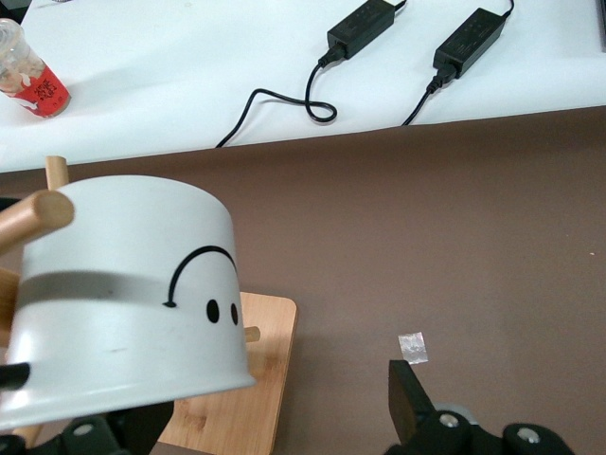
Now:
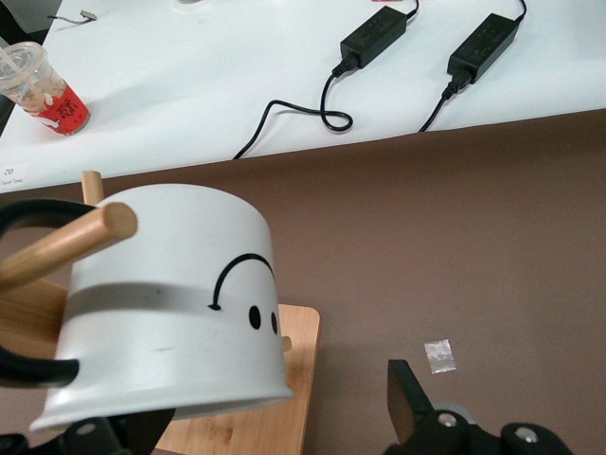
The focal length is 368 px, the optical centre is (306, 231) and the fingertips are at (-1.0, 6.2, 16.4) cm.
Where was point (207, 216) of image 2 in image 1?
[164, 206]
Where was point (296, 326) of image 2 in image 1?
[273, 317]
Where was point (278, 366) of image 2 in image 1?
[239, 358]
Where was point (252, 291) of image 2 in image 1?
[211, 284]
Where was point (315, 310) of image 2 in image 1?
[292, 301]
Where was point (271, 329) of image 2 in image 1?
[231, 322]
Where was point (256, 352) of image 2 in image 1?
[215, 346]
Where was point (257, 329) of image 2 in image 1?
[215, 323]
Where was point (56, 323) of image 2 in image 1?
[9, 310]
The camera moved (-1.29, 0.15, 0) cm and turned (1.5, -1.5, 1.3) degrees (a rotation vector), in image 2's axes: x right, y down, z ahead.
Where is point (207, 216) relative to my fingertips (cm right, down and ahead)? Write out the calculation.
In image 1: (164, 206)
Lens distortion: small
With the camera's turn undone = (164, 206) rotated by (-1.5, 1.5, -1.3) degrees = (175, 219)
Shift in x = 175 − 207 = -32 px
Pixels from centre = 175 − 306 = -131 px
Depth = (focal length × move right − pixels from centre × move ahead) / shift = (368 × (-1.29) − (-131) × 0) / (-32) = (-474.72 − 0) / (-32) = -474.72 / (-32) = 14.8 cm
Right of the camera = (x − centre x) × depth / focal length = (207 − 306) × 14.8 / 368 = -4.0 cm
Down from the camera = (y − centre y) × depth / focal length = (216 − 231) × 14.8 / 368 = -0.6 cm
Offset = (right, down, depth) − fingertips = (-4.0, -0.6, 14.8) − (-1.0, 6.2, 16.4) = (-3.0, -6.8, -1.6) cm
Between the fingers? no
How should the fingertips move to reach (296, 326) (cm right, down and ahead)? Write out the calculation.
In image 1: (273, 317)
Lens distortion: small, but the parallax is too slight for a reliable depth
Depth ≈ 39.0 cm
Right of the camera = (x − centre x) × depth / focal length = (296 − 306) × 39.0 / 368 = -1.1 cm
Down from the camera = (y − centre y) × depth / focal length = (326 − 231) × 39.0 / 368 = 10.1 cm
Offset = (right, down, depth) − fingertips = (-1.1, 10.1, 39.0) − (-1.0, 6.2, 16.4) = (-0.1, 3.9, 22.6) cm
Between the fingers? no
